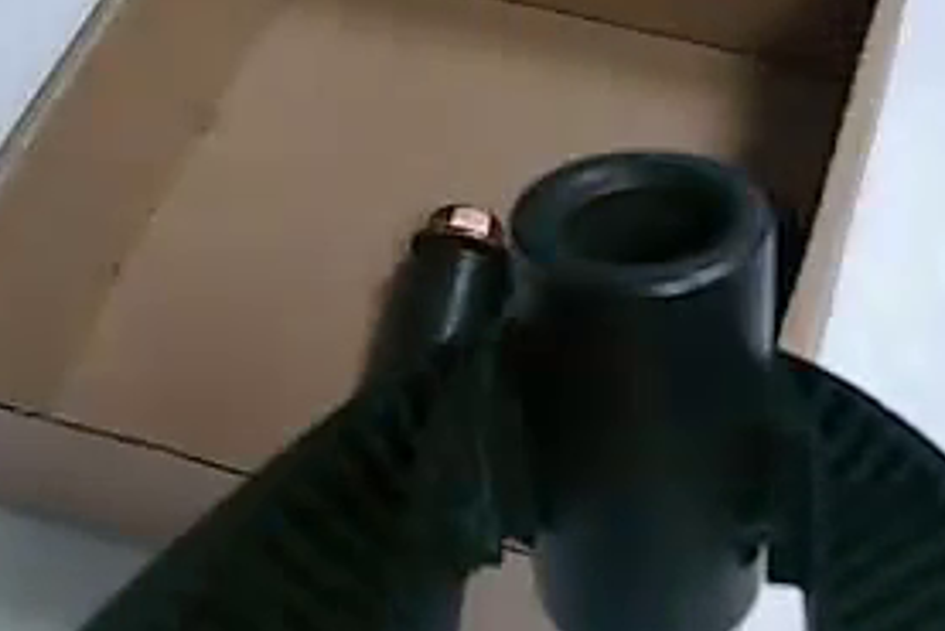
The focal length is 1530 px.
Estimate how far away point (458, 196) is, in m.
0.352
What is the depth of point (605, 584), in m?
0.131
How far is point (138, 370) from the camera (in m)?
0.322
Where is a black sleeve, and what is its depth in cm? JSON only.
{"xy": [643, 342], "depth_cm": 11.8}
